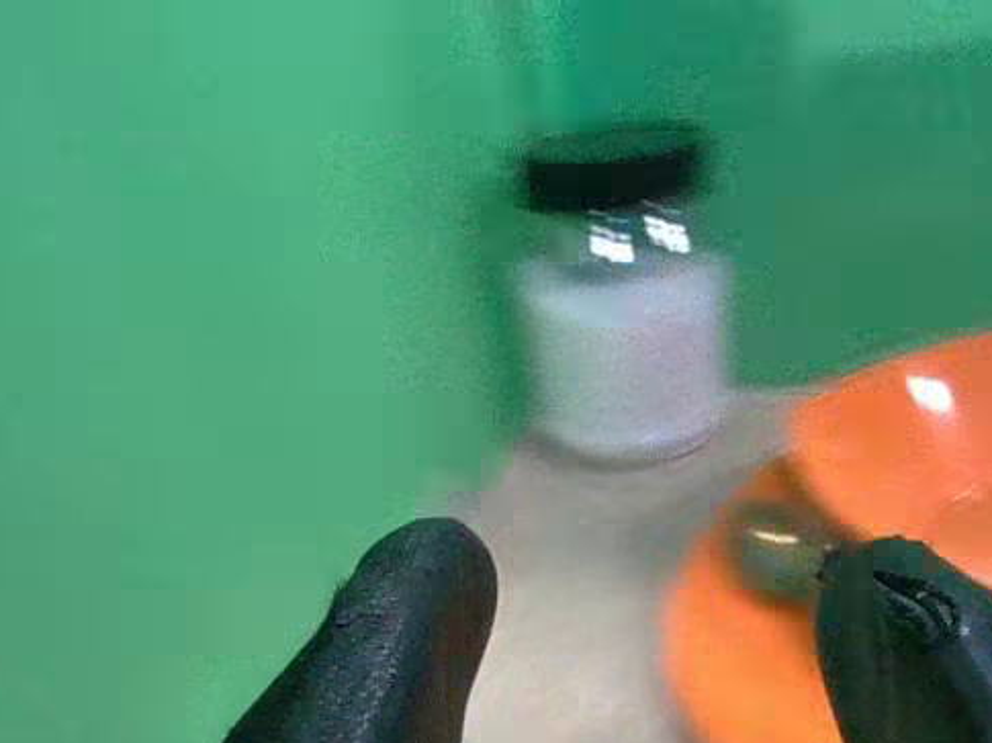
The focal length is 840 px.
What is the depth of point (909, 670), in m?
0.07
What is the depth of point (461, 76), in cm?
39.1
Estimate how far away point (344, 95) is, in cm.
31.4
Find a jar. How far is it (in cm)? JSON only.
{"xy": [622, 285], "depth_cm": 40.6}
